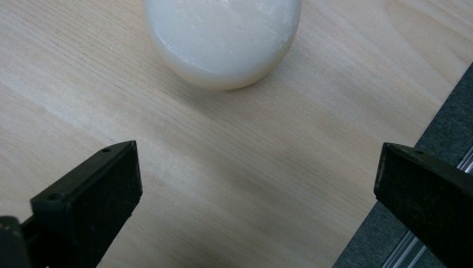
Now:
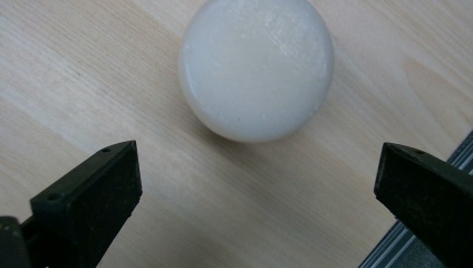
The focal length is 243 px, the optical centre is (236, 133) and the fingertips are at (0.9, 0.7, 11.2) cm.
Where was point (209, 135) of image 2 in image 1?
[188, 94]
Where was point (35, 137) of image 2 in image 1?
[18, 111]
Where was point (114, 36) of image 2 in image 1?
[88, 4]
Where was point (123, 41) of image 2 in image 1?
[98, 9]
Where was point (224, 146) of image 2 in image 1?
[205, 105]
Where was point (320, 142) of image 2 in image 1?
[304, 93]
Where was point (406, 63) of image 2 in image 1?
[387, 3]
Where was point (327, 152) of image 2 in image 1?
[312, 103]
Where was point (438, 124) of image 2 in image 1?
[430, 65]
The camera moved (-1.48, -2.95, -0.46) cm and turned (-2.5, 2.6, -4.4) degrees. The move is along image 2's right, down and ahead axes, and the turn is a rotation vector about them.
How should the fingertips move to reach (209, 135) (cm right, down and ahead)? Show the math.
In image 1: (188, 94)
Lens distortion: small
Without the rotation = (188, 94) rotated by (2.5, -2.6, 4.4) degrees = (180, 79)
Shift in y = 79 - 135 = -56 px
Pixels from centre = 79 - 133 = -54 px
Depth = (focal length * move down - pixels from centre * move ahead) / shift = (243 * (-2.95) - (-54) * (-0.46)) / (-56) = (-716.85 - 24.84) / (-56) = -741.69 / (-56) = 13.2 cm
Right of the camera = (x - centre x) * depth / focal length = (209 - 236) * 13.2 / 243 = -1.5 cm
Down from the camera = (y - centre y) * depth / focal length = (135 - 133) * 13.2 / 243 = 0.1 cm
Offset = (right, down, depth) - fingertips = (-1.5, 0.1, 13.2) - (0.9, 0.7, 11.2) = (-2.4, -0.6, 2.0) cm
If I closed now, would that point be between the fingertips? no
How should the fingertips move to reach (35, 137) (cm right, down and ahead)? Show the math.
In image 1: (18, 111)
Lens distortion: small
Without the rotation = (18, 111) rotated by (2.5, -2.6, 4.4) degrees = (-1, 81)
Shift in y = 81 - 137 = -56 px
Pixels from centre = 81 - 133 = -52 px
Depth = (focal length * move down - pixels from centre * move ahead) / shift = (243 * (-2.95) - (-52) * (-0.46)) / (-56) = (-716.85 - 23.92) / (-56) = -740.77 / (-56) = 13.2 cm
Right of the camera = (x - centre x) * depth / focal length = (35 - 236) * 13.2 / 243 = -10.9 cm
Down from the camera = (y - centre y) * depth / focal length = (137 - 133) * 13.2 / 243 = 0.2 cm
Offset = (right, down, depth) - fingertips = (-10.9, 0.2, 13.2) - (0.9, 0.7, 11.2) = (-11.8, -0.5, 2.0) cm
If I closed now, would that point be between the fingertips? no
